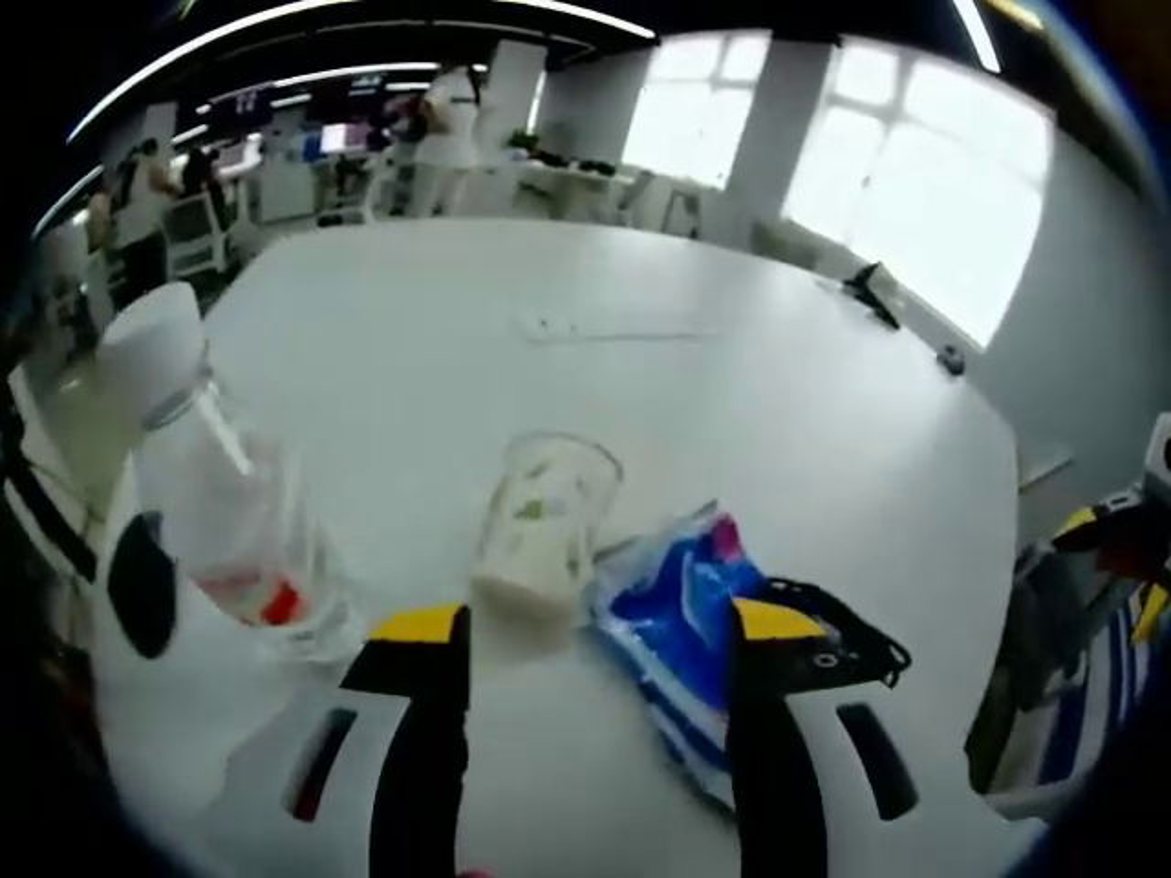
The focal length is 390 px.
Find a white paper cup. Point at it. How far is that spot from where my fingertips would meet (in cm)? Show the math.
Where the fingertips would meet: pixel (590, 588), depth ≈ 12.4 cm
White paper cup: pixel (555, 492), depth ≈ 18.1 cm
Ahead = object depth - fingertip depth = 18.1 - 12.4 = 5.7 cm
Right of the fingertips ≈ -1.8 cm
Down from the fingertips ≈ -2.5 cm
Straight-line distance = sqrt(ahead^2 + right^2 + down^2) = sqrt(5.7^2 + (-1.8)^2 + (-2.5)^2) = 6.5 cm
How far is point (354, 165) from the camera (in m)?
2.127
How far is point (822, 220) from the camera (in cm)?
209.3
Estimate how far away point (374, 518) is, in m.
0.210
